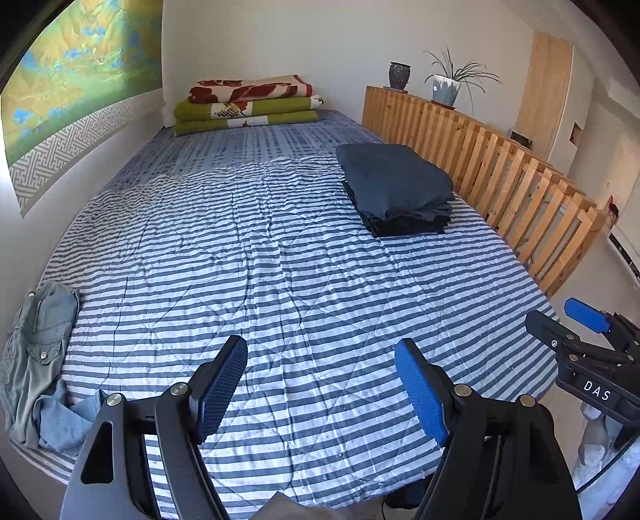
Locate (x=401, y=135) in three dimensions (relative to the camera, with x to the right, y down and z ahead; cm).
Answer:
(39.4, -68.1, 103.1)

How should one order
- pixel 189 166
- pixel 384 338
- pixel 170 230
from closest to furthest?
pixel 384 338 < pixel 170 230 < pixel 189 166

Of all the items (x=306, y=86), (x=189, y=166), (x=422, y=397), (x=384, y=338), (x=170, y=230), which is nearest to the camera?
(x=422, y=397)

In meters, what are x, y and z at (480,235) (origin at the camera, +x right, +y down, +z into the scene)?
(0.456, -0.111, 0.597)

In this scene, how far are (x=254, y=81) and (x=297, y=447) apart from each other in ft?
6.239

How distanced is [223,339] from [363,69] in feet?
6.642

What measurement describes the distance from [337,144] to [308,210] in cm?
60.4

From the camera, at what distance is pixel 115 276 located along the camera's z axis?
1.354 ft

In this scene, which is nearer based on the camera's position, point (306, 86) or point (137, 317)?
point (137, 317)

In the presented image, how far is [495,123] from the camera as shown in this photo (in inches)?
73.61

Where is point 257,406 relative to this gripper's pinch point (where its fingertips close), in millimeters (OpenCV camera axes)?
(-87, 145, 161)

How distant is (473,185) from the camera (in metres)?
0.698

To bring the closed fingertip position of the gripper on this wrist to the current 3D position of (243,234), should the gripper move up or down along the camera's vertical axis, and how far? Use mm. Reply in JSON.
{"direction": "up", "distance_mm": 123}

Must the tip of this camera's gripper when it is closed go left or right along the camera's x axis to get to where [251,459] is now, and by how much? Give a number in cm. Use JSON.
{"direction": "left", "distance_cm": 8.9}

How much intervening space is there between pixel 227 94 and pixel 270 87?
249mm

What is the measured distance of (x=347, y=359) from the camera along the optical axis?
13.84 inches

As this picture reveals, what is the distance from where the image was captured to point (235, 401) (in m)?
0.292

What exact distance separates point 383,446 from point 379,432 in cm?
2.2

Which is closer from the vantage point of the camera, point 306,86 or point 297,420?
point 297,420

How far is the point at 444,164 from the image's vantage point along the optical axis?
812mm

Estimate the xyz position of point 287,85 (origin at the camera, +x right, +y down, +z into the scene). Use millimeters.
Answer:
(-201, -1120, 1139)

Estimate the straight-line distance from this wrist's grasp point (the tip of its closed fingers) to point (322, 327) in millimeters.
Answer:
259

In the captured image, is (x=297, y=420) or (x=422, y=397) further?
(x=297, y=420)

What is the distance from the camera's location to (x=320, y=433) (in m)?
0.274

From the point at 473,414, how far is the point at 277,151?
3.403 feet

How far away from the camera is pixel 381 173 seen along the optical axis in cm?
53.2

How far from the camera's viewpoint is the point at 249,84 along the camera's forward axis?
1203 mm
